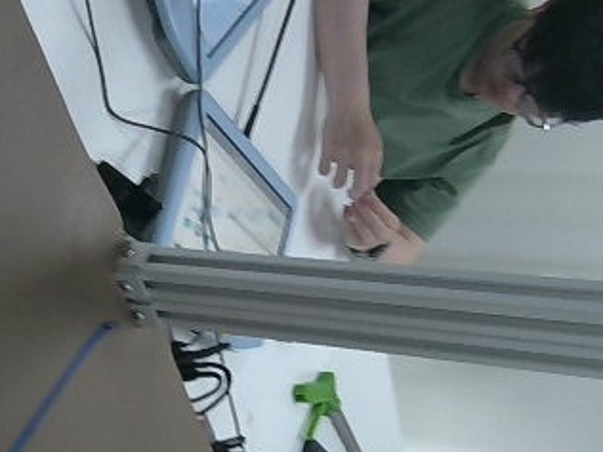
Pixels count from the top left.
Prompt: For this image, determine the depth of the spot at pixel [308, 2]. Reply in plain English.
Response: Roughly 1.24 m.

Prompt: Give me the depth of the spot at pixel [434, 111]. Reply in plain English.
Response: The depth is 1.47 m.

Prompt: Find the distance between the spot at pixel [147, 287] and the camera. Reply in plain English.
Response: Close to 0.65 m.

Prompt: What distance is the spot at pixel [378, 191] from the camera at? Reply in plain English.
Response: Maybe 1.61 m.

